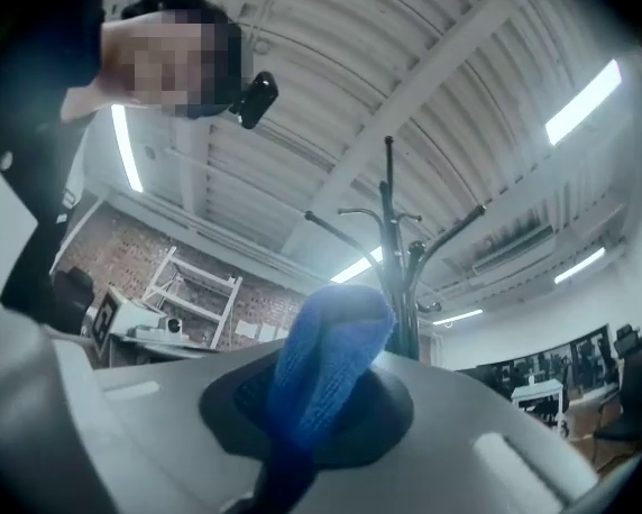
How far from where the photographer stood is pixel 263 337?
2.307m

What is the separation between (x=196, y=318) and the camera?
1.912 m

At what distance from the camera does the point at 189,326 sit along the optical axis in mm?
1819

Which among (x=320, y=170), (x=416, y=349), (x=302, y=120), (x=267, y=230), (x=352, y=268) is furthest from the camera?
(x=267, y=230)

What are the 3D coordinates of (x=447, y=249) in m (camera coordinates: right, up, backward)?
(1.670, 0.092, -1.974)

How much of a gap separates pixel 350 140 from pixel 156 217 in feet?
9.916

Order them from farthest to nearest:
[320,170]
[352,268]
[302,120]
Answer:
[352,268] > [320,170] > [302,120]

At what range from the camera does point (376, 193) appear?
1.800m

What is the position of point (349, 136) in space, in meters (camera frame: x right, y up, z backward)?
(0.270, 1.095, -1.345)

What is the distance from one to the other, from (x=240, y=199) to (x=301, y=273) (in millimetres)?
1473

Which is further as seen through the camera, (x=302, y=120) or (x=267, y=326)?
(x=267, y=326)

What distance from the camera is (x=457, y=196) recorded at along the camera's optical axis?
1.587 m

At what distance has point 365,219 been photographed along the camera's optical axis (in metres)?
2.136

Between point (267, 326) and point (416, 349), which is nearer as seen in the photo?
point (416, 349)

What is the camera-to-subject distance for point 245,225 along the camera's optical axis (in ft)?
8.361

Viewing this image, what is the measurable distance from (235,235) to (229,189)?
66.7 cm

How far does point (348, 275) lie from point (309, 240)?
806mm

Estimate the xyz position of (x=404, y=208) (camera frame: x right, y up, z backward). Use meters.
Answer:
(1.002, 0.579, -1.886)

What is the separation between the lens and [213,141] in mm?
1458

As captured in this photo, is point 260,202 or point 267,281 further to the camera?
point 267,281

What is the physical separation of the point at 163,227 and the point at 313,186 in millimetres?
2422

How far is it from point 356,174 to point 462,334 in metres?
4.559

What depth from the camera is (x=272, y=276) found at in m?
2.766
